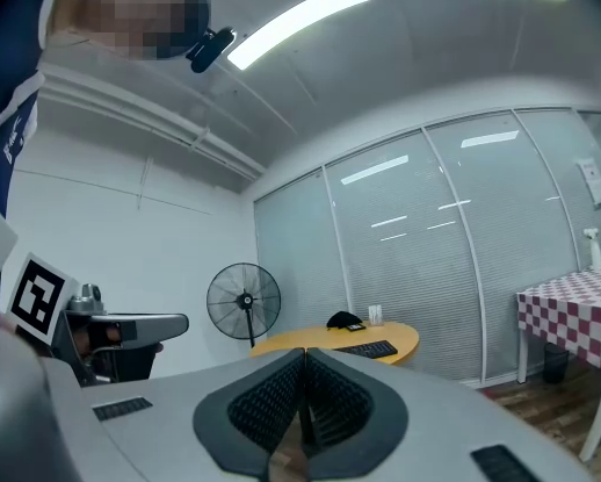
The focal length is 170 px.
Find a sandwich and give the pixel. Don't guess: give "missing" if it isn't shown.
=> missing
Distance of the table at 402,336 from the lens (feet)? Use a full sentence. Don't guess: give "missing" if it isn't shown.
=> The range from the camera to the table at 402,336 is 2.4 feet.
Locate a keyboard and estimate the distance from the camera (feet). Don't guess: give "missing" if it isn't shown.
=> 369,350, 2.0 feet
